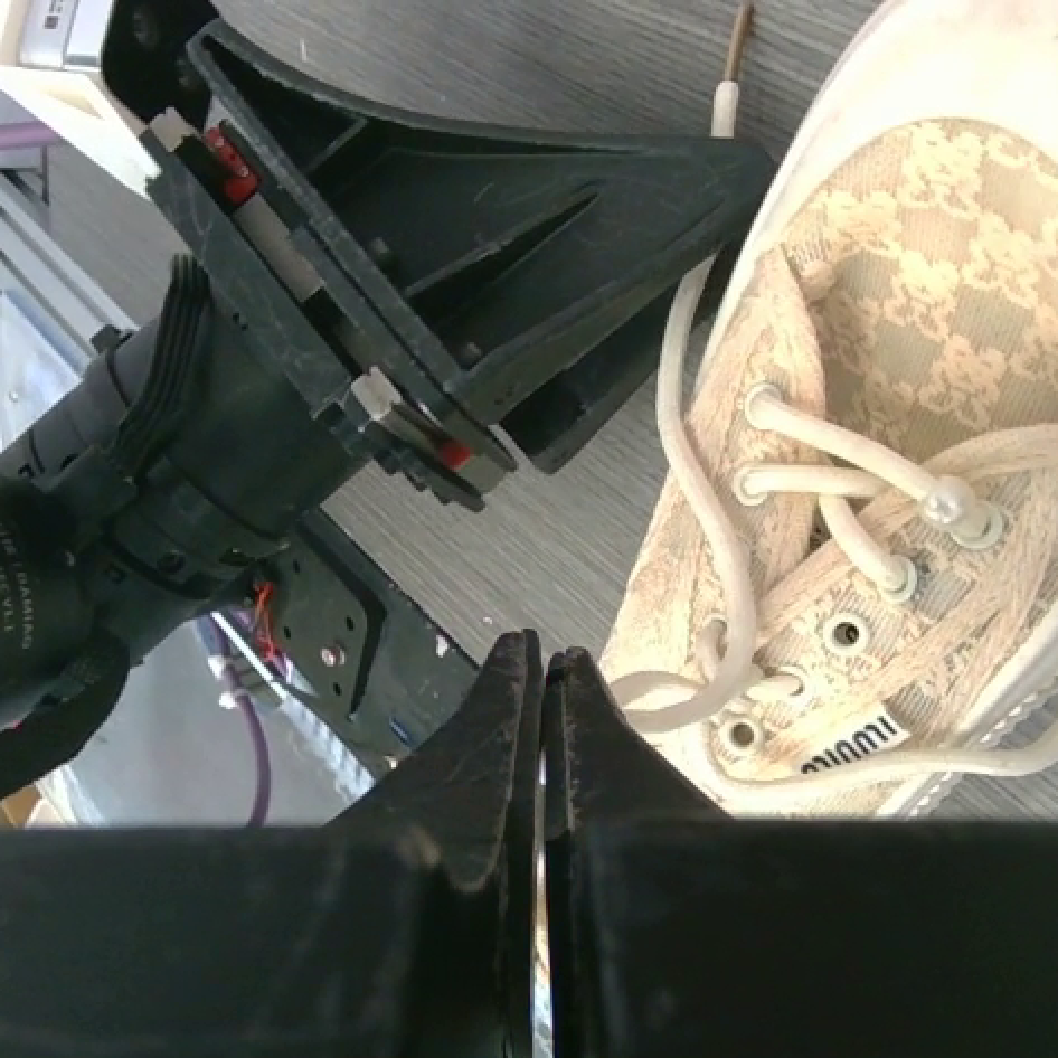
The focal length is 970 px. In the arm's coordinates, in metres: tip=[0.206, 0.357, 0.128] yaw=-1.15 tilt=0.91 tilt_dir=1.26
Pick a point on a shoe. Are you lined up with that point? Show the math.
Shoe: at (1041, 278)
Where the gripper would land if lowered vertically: (756, 573)
Error right in the picture ≈ 0.042 m
Error up in the picture ≈ 0.057 m
Picture right, in the arm's axes = (cos(yaw), sin(yaw)) = (cos(-1.15), sin(-1.15)) = (0.408, -0.913)
Picture up, in the arm's axes = (-sin(yaw), cos(yaw)) = (0.913, 0.408)
Move = error right × picture right + error up × picture up = 0.042 × (0.408, -0.913) + 0.057 × (0.913, 0.408) = (0.069, -0.015) m
Target = tip + move = (0.206, 0.357) + (0.069, -0.015) = (0.275, 0.342) m
Distance to move = √(0.069² + (-0.015)²) = 0.071 m
Lined up (within 0.02 m)? 0.071 ≥ 0.02, so no
